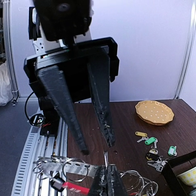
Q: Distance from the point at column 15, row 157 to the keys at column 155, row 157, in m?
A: 0.474 metres
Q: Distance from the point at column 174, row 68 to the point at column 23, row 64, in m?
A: 0.875 metres
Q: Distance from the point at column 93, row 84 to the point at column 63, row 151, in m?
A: 0.391 metres
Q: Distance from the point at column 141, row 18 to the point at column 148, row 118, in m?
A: 0.496 metres
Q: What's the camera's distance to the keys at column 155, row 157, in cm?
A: 41.1 centimetres
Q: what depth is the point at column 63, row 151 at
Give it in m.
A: 0.438 metres
